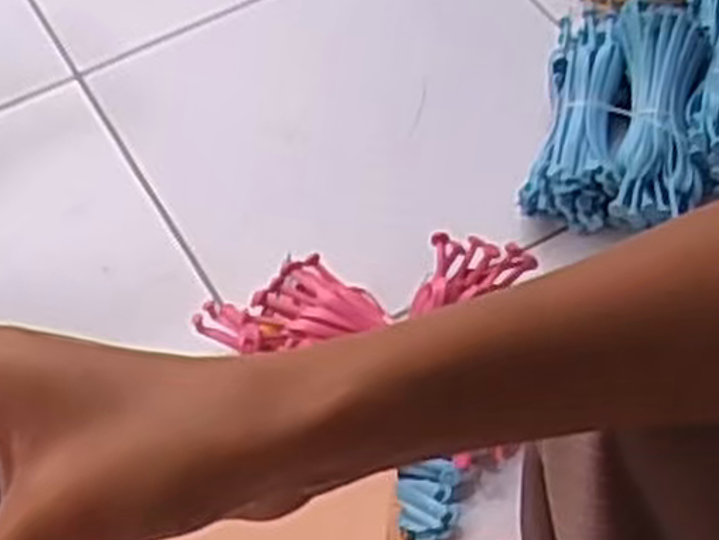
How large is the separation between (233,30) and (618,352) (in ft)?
2.642

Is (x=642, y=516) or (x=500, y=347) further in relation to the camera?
(x=642, y=516)

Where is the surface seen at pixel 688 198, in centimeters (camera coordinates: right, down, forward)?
(24.8, -5.4, 82.3)

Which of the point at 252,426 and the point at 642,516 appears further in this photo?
the point at 642,516

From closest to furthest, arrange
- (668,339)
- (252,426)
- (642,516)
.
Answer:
(252,426), (668,339), (642,516)

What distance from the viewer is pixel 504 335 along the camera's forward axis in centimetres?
29.4

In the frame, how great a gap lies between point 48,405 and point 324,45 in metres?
0.821

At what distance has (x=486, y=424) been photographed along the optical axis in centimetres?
30.4

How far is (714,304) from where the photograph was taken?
12.35 inches

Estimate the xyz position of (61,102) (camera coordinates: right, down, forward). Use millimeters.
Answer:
(-256, -144, 1032)

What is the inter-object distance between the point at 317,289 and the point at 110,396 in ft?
1.752

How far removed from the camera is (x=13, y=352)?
0.911ft

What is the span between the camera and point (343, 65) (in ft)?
3.480

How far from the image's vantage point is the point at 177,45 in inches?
41.51

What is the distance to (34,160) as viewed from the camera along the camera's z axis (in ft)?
3.332

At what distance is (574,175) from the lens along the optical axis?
0.822 metres

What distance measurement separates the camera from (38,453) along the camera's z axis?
0.267 metres

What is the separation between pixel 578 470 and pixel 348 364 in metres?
0.128

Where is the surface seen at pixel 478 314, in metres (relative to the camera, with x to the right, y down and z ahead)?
(0.032, 0.012, 0.297)

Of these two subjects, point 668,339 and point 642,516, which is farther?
point 642,516

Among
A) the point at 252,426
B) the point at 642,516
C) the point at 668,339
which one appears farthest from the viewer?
the point at 642,516

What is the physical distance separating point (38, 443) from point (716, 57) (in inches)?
29.42

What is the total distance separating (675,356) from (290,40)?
2.593 ft
